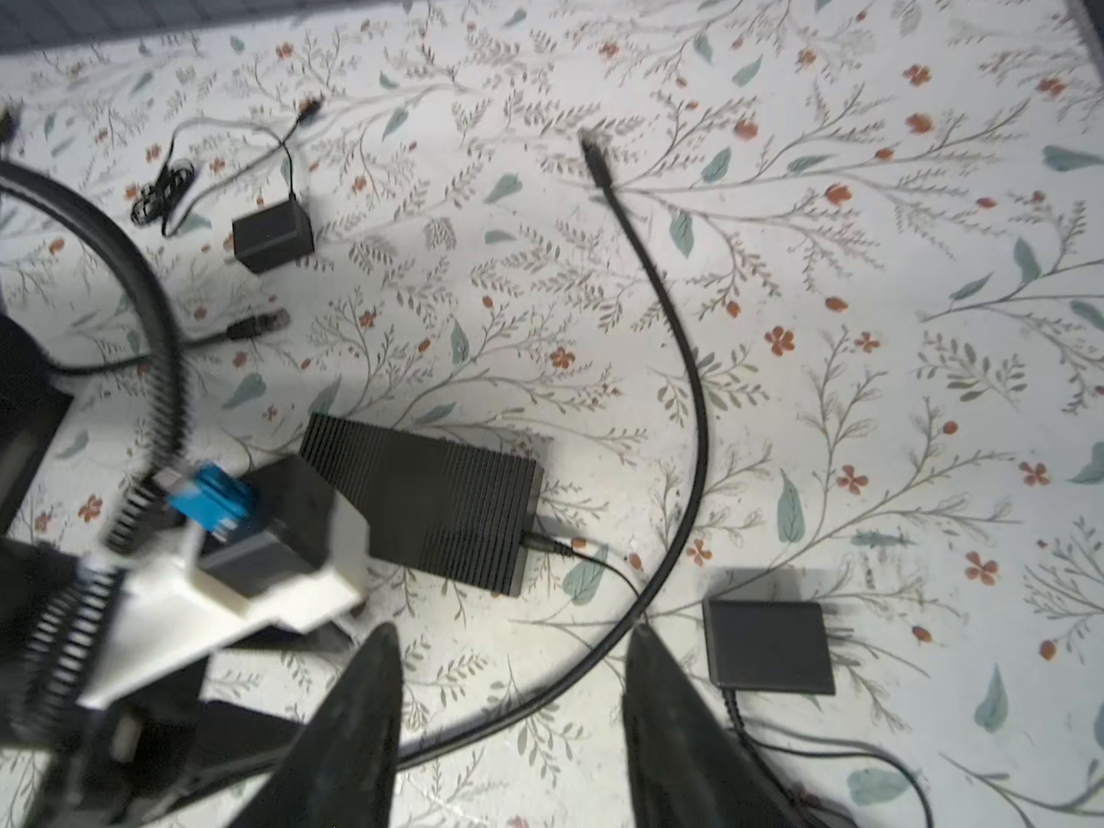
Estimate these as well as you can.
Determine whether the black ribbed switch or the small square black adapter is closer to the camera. the small square black adapter
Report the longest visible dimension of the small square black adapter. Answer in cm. 5.1 cm
